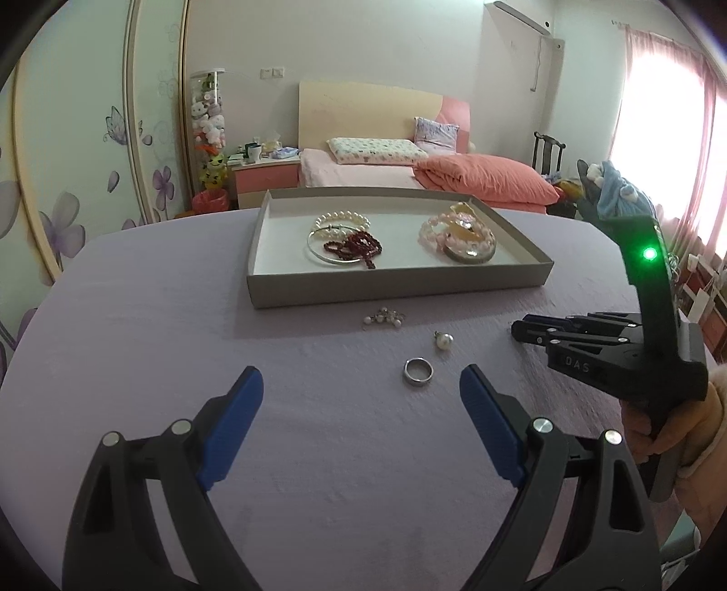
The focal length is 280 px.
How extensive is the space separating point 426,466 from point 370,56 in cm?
238.5

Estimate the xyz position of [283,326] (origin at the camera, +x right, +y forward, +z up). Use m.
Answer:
(-0.062, 0.213, -0.023)

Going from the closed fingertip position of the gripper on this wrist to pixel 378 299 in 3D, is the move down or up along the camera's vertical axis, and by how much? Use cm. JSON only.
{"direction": "up", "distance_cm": 3.2}

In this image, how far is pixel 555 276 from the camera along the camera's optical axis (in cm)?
31.5

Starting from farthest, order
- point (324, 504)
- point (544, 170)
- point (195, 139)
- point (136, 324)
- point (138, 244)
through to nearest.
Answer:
point (544, 170)
point (195, 139)
point (138, 244)
point (136, 324)
point (324, 504)

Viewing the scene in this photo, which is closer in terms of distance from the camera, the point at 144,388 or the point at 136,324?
the point at 144,388

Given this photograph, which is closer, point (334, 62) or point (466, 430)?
point (466, 430)

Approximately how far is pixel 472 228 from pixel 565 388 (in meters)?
0.22

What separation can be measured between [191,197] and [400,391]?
226.5 cm

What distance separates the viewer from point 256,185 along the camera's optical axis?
5.501ft

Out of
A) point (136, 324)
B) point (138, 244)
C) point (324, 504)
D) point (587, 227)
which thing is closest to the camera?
point (324, 504)

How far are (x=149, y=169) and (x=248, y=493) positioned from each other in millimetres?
1616

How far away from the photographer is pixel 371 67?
1.61 m

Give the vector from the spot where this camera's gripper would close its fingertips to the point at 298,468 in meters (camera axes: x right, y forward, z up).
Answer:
(-0.036, 0.002, -0.061)

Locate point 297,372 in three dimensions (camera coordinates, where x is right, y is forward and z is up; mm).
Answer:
(-44, 183, -52)

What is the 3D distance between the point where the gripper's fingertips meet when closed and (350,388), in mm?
54

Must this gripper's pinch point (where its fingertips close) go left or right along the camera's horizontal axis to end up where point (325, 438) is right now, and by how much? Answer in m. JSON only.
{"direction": "left", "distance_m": 0.022}

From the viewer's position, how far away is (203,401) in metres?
0.15

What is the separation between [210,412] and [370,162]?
1.82 m

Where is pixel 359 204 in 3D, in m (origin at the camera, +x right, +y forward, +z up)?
(-0.005, 0.384, 0.132)

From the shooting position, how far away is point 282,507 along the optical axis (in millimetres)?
113

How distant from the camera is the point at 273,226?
1.093 ft

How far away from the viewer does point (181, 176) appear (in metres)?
1.55

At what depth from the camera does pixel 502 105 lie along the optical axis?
201.0 centimetres

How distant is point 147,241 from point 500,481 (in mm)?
463

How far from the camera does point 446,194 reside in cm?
41.0

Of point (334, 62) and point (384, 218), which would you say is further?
point (334, 62)
